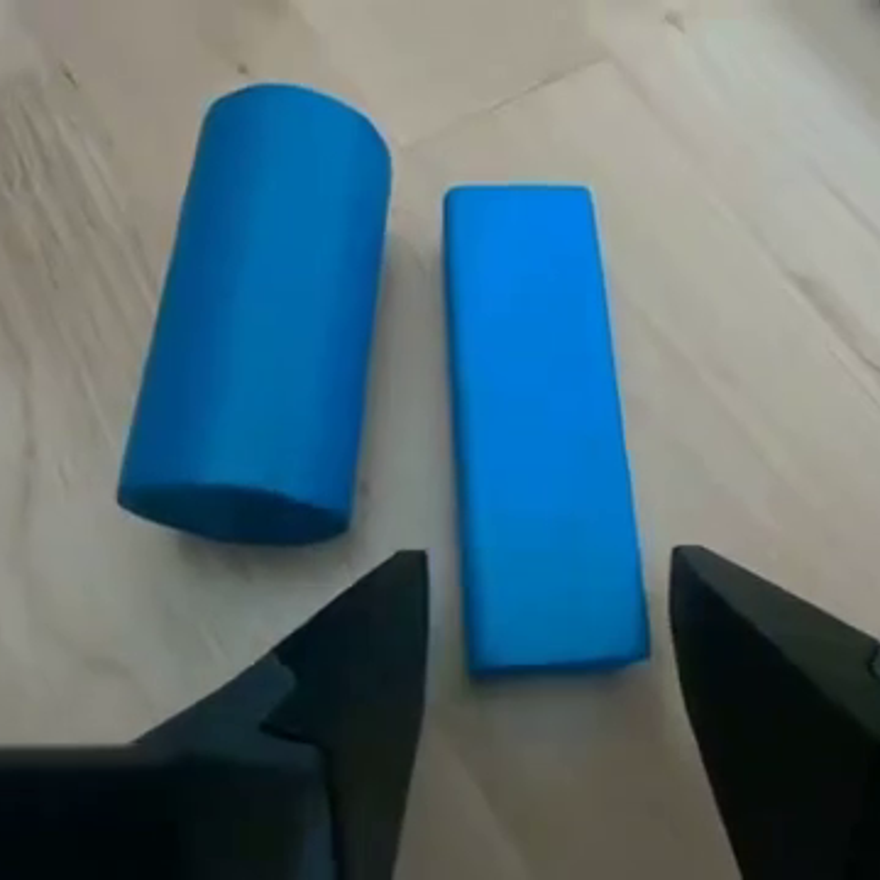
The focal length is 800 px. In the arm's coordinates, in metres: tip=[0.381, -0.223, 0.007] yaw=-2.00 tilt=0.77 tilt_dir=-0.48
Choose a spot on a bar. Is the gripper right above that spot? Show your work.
Bar: at (541, 421)
Spot straight below the gripper: (553, 577)
Gap right in the picture ≈ -0.001 m
Gap up in the picture ≈ 0.022 m
Picture right, in the arm's axes = (cos(yaw), sin(yaw)) = (cos(-2.00), sin(-2.00)) = (-0.416, -0.909)
Picture up, in the arm's axes = (-sin(yaw), cos(yaw)) = (0.909, -0.416)
Move = gap right · picture right + gap up · picture up = -0.001 · (-0.416, -0.909) + 0.022 · (0.909, -0.416) = (0.020, -0.008) m
Goal = tip + move = (0.381, -0.223) + (0.020, -0.008) = (0.401, -0.231) m
Length of the move = √(0.020² + (-0.008)²) = 0.022 m
Lined up (within 0.02 m)? 0.022 ≥ 0.02, so no
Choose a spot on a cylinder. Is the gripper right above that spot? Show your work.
Cylinder: at (257, 309)
Spot straight below the gripper: (553, 577)
Gap right in the picture ≈ -0.040 m
Gap up in the picture ≈ 0.029 m
Picture right, in the arm's axes = (cos(yaw), sin(yaw)) = (cos(-2.00), sin(-2.00)) = (-0.416, -0.909)
Picture up, in the arm's axes = (-sin(yaw), cos(yaw)) = (0.909, -0.416)
Move = gap right · picture right + gap up · picture up = -0.040 · (-0.416, -0.909) + 0.029 · (0.909, -0.416) = (0.043, 0.024) m
Goal = tip + move = (0.381, -0.223) + (0.043, 0.024) = (0.424, -0.199) m
Length of the move = √(0.043² + 0.024²) = 0.049 m
Lined up (within 0.02 m)? 0.049 ≥ 0.02, so no
